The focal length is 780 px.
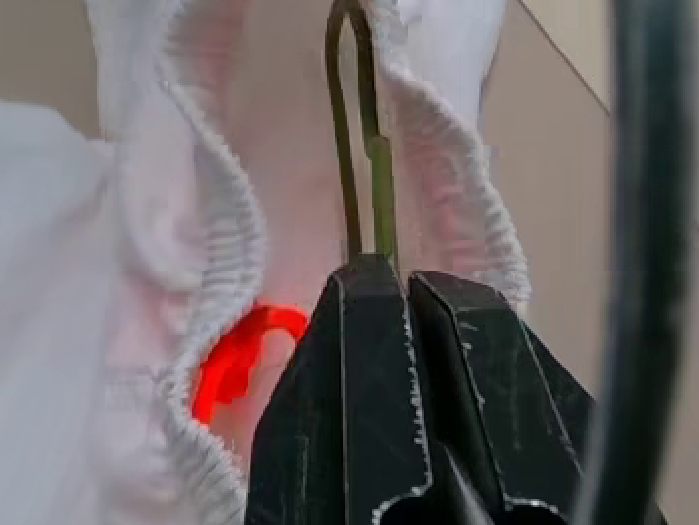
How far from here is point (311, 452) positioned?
0.065 metres

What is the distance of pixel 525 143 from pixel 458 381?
276mm

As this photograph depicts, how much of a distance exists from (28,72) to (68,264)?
0.283 ft

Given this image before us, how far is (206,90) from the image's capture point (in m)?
0.127

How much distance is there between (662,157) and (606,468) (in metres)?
0.029

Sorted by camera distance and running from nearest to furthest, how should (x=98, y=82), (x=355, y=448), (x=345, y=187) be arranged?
(x=355, y=448), (x=345, y=187), (x=98, y=82)

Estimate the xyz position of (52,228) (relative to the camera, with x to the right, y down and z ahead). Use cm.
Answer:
(-9.4, -1.1, 24.9)

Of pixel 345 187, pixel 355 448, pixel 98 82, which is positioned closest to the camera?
pixel 355 448

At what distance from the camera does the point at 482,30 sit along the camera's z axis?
1.096 ft

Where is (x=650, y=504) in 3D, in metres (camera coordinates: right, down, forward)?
(0.025, 0.020, 0.066)

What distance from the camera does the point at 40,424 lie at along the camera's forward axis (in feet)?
0.702

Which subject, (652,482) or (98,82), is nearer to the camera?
(652,482)

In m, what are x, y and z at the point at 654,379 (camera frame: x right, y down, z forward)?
(0.027, 0.010, 0.070)

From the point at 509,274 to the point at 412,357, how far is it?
0.167 feet

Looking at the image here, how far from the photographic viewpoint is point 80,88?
285 millimetres

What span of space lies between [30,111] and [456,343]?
24.1 cm

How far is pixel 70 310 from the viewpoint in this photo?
0.767 ft

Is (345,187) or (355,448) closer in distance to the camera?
(355,448)

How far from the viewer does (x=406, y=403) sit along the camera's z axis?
67mm

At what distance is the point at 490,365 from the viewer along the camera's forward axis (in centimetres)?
7.1

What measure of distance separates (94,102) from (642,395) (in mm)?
254

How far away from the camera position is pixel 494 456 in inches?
2.54
